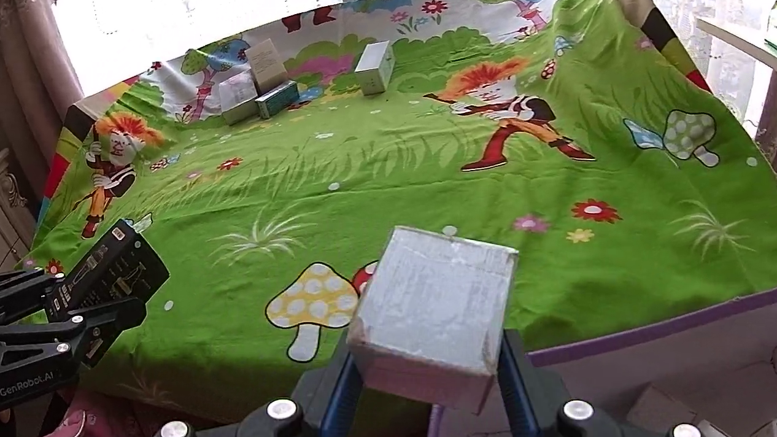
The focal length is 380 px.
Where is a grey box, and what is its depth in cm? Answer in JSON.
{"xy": [436, 318], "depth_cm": 9.2}
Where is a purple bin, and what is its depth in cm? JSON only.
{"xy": [743, 332], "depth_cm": 18.4}
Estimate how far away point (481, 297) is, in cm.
9.6
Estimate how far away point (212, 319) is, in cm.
22.9
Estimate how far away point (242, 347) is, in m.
0.209
